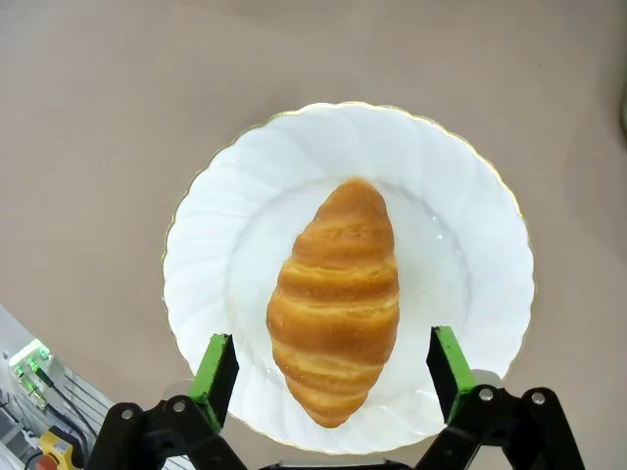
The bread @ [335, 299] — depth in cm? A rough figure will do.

16 cm

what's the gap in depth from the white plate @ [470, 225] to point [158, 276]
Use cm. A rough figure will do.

5 cm

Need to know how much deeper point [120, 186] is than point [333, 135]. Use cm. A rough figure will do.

4 cm

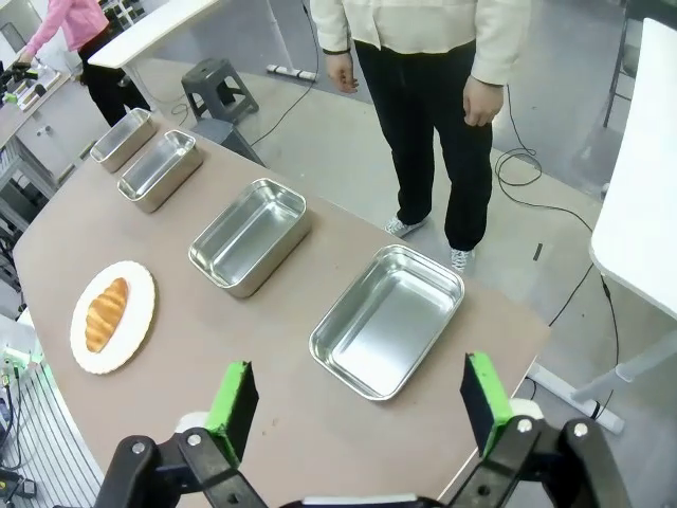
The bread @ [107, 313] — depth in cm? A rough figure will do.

58 cm

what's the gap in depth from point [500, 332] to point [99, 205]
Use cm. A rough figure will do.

34 cm

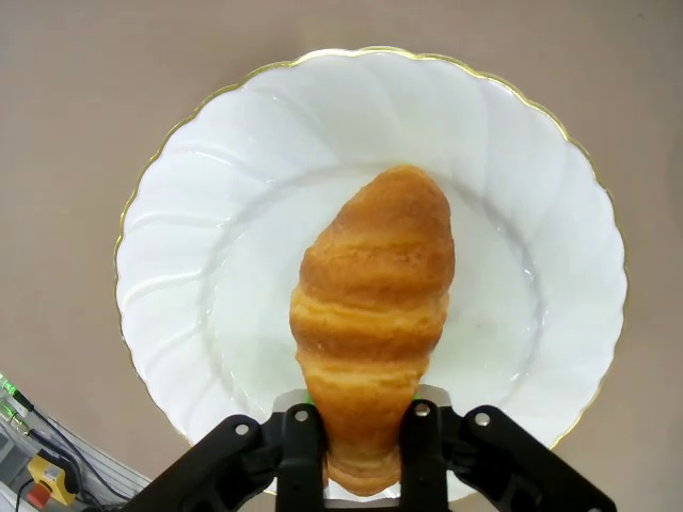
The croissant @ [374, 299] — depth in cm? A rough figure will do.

11 cm

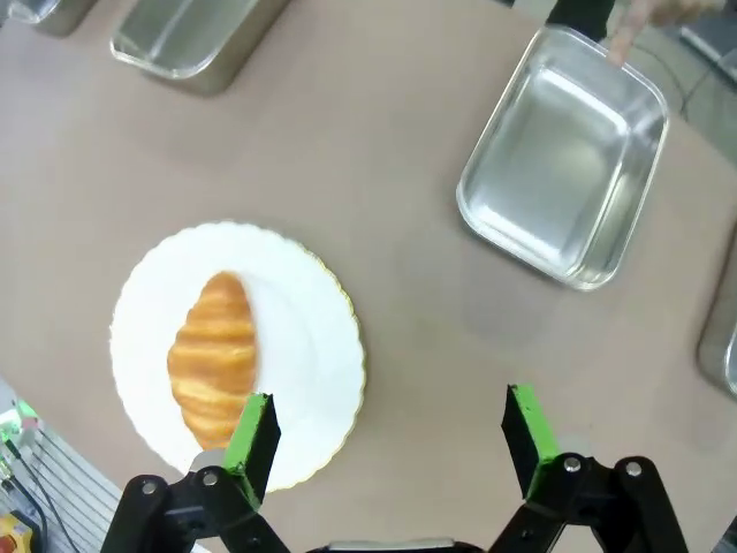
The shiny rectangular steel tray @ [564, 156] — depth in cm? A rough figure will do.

31 cm

